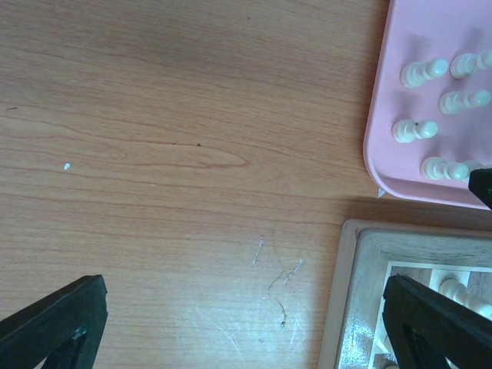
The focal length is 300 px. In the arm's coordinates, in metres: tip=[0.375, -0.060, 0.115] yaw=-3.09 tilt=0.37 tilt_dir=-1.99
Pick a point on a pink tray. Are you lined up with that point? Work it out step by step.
Pink tray: at (424, 31)
Spot straight below the gripper: (217, 223)
Offset right in the picture: about 0.138 m
Offset up in the picture: about 0.126 m
Picture right, in the arm's axes = (cos(yaw), sin(yaw)) = (cos(-3.09), sin(-3.09)) = (-0.999, -0.052)
Picture up, in the arm's axes = (-sin(yaw), cos(yaw)) = (0.052, -0.999)
Move = offset right * picture right + offset up * picture up = 0.138 * (-0.999, -0.052) + 0.126 * (0.052, -0.999) = (-0.131, -0.133) m
Target = tip + move = (0.375, -0.060) + (-0.131, -0.133) = (0.244, -0.193) m
Length of the move = sqrt((-0.131)^2 + (-0.133)^2) = 0.187 m
Lined up (within 0.02 m)? 0.187 >= 0.02, so no
